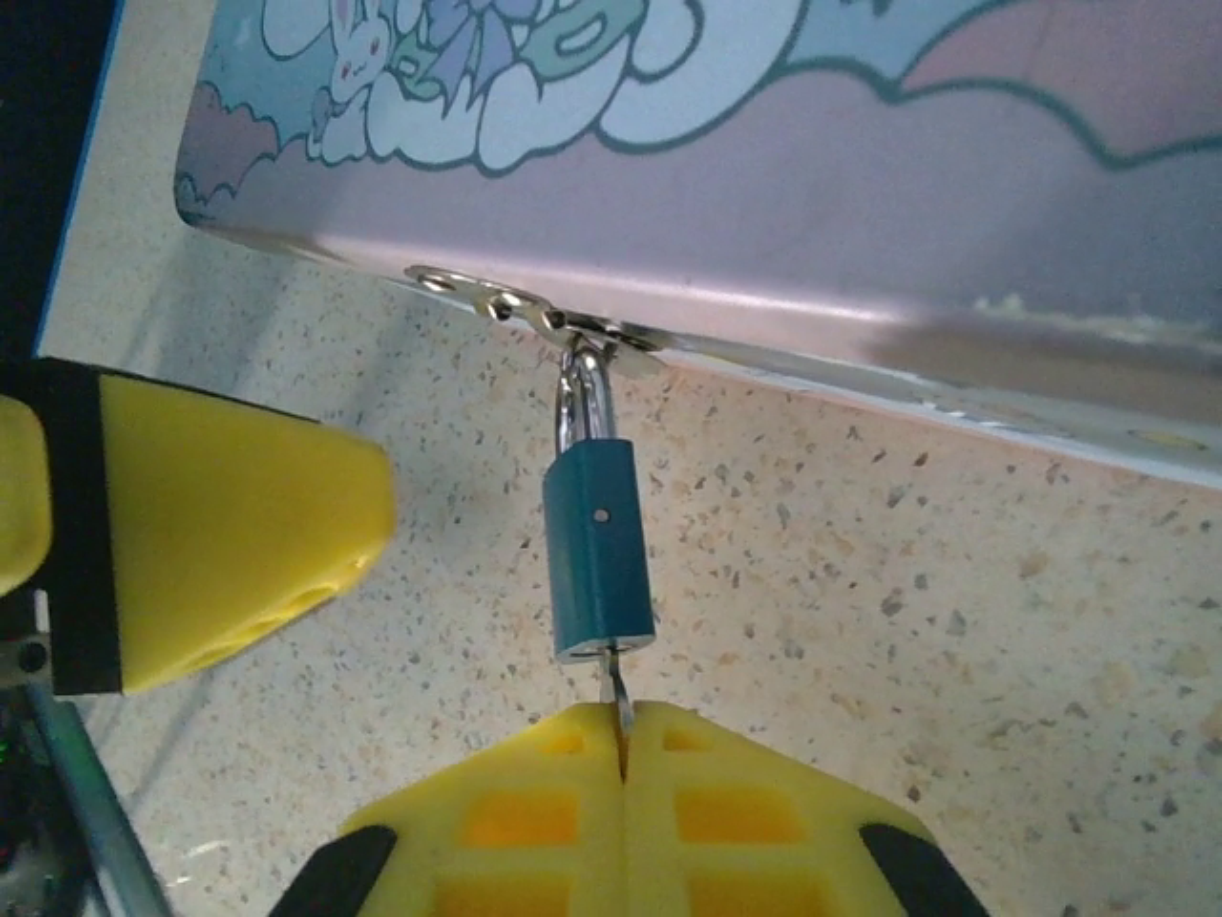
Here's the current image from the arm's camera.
Farther one, the pale blue cartoon-print tin box or the small blue-bodied padlock? Answer: The small blue-bodied padlock
What is the maximum extent of the small blue-bodied padlock, in m? Round it. Answer: 0.04 metres
